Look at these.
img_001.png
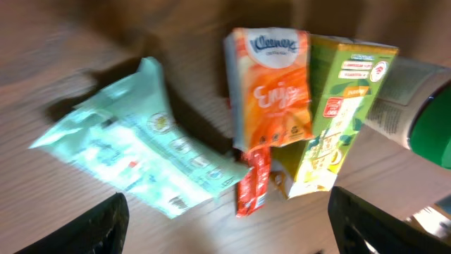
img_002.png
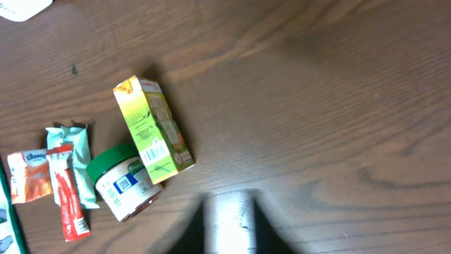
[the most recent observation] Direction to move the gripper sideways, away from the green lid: right.
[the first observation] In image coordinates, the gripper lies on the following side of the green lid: left.
